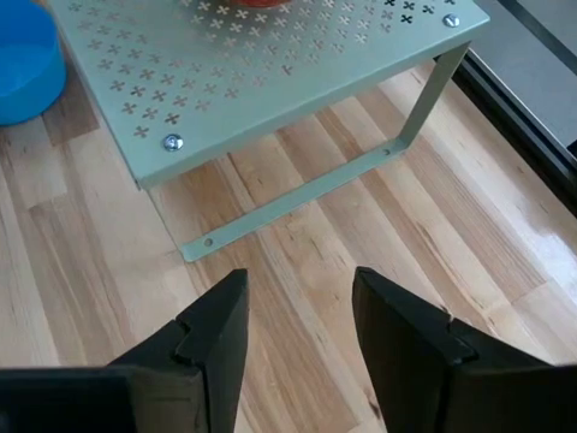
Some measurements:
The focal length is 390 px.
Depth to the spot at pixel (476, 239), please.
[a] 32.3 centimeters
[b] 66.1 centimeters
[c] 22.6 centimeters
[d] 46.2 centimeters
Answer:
a
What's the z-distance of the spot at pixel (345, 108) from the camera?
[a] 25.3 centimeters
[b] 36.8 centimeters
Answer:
b
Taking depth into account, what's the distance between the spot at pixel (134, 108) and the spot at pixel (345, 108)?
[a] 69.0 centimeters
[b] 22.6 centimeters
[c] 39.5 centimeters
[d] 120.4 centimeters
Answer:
b
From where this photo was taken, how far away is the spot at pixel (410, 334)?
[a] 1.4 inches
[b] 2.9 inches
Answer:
b
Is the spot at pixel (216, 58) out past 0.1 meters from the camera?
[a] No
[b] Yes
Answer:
b
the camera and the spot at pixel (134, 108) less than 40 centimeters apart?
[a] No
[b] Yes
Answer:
b
